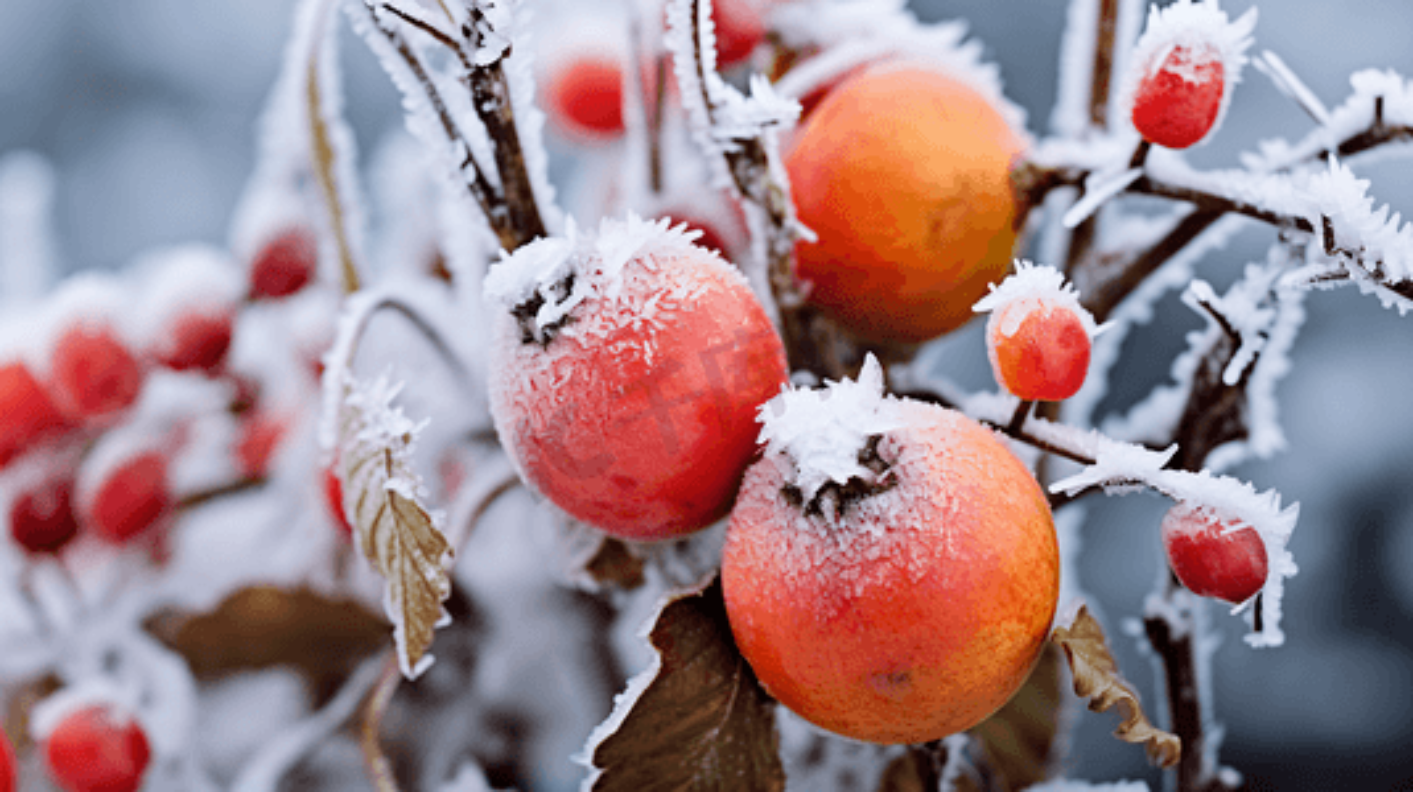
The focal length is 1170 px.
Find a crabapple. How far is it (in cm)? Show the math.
Location: (888, 563)
Edge pixels: (817, 392), (954, 729)
Apparent span = √((954 − 817)² + (729 − 392)²) = 364 px
True span ≈ 3.1 cm
Distance = focal length × true span / apparent span = 1170 × 3.1 / 364 = 10.0 cm
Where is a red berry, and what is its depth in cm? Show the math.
Location: (632, 378)
Edge pixels: (587, 238), (680, 534)
Apparent span = √((680 − 587)² + (534 − 238)²) = 310 px
True span ≈ 2.8 cm
Distance = focal length × true span / apparent span = 1170 × 2.8 / 310 = 10.6 cm
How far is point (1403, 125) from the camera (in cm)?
11.7
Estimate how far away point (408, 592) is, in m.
0.112
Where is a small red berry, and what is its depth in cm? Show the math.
Location: (1036, 333)
Edge pixels: (1020, 262), (1052, 399)
Apparent span = √((1052 − 1020)² + (399 − 262)²) = 141 px
True span ≈ 1.2 cm
Distance = focal length × true span / apparent span = 1170 × 1.2 / 141 = 10.0 cm
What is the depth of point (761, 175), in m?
0.116
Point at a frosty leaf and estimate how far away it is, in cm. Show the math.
Location: (394, 516)
Edge pixels: (357, 384), (429, 663)
Apparent span = √((429 − 357)² + (663 − 384)²) = 288 px
True span ≈ 2.8 cm
Distance = focal length × true span / apparent span = 1170 × 2.8 / 288 = 11.4 cm
